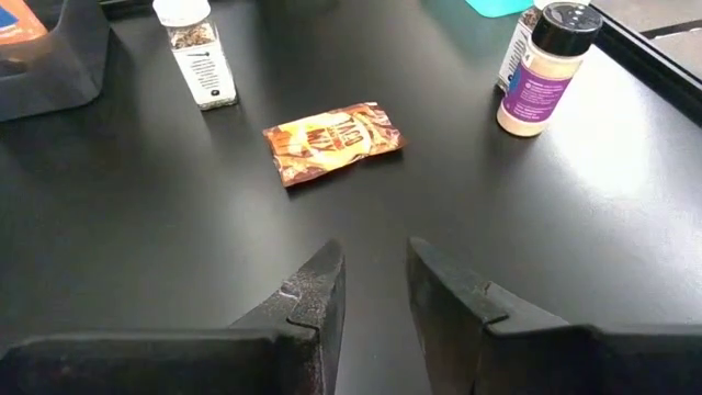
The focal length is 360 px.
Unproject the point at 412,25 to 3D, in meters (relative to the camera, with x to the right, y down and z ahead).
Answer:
(0.083, -0.220, 0.467)

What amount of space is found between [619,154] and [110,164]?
1.606 feet

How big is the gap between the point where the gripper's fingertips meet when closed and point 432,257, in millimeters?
20

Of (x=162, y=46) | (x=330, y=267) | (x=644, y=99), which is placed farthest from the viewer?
(x=162, y=46)

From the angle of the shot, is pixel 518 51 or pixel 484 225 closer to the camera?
pixel 484 225

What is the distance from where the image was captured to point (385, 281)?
27.3cm

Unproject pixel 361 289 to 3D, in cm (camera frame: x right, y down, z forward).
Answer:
(0.9, 7.2, 27.0)

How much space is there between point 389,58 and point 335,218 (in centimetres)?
22.9

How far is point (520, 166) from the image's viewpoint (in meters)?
0.33

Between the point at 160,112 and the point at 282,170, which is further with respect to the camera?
the point at 160,112

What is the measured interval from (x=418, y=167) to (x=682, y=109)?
29.1cm

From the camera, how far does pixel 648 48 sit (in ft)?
1.32

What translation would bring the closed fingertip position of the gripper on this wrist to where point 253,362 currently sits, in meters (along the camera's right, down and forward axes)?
(-0.020, -0.002, -0.075)

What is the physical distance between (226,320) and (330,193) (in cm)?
13.2

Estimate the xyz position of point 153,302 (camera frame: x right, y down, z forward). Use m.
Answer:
(-0.148, 0.081, 0.267)

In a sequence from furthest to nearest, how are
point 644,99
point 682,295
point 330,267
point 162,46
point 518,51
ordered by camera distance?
point 162,46 → point 644,99 → point 518,51 → point 682,295 → point 330,267

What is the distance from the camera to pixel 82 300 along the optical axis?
0.27 metres

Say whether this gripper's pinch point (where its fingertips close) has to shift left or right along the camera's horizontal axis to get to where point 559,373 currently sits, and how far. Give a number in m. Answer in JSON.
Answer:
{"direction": "right", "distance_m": 0.016}

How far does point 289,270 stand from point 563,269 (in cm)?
21.3

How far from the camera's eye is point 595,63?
16.34 inches

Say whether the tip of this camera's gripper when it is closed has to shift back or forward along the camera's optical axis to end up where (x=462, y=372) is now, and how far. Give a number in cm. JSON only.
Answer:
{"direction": "back", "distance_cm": 3.6}

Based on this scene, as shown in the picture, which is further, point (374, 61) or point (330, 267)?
point (374, 61)

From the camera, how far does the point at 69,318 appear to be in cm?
26.0

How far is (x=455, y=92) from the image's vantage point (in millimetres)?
390

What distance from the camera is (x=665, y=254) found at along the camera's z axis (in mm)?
282

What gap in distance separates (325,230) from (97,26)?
390mm

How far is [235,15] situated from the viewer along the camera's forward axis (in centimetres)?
49.2
